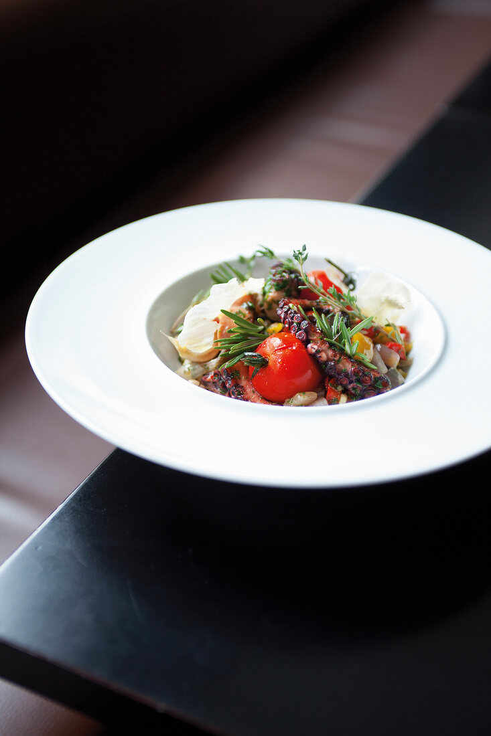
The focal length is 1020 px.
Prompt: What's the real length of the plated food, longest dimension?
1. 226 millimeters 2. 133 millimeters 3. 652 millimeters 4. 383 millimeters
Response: 2

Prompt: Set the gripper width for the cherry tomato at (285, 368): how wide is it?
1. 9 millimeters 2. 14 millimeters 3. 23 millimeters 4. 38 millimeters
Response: 4

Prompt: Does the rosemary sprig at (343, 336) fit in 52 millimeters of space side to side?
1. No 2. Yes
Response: 2

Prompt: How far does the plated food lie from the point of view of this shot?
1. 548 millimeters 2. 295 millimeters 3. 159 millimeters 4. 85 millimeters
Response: 1

